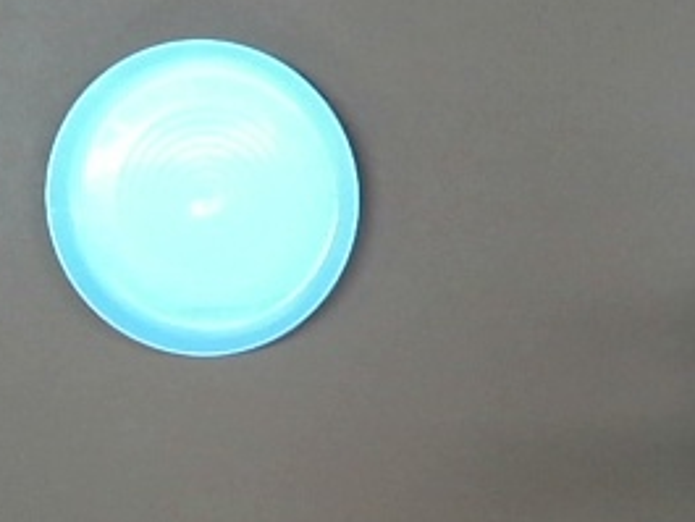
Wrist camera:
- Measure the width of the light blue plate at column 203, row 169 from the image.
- 18.4 cm
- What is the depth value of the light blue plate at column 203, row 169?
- 60.7 cm
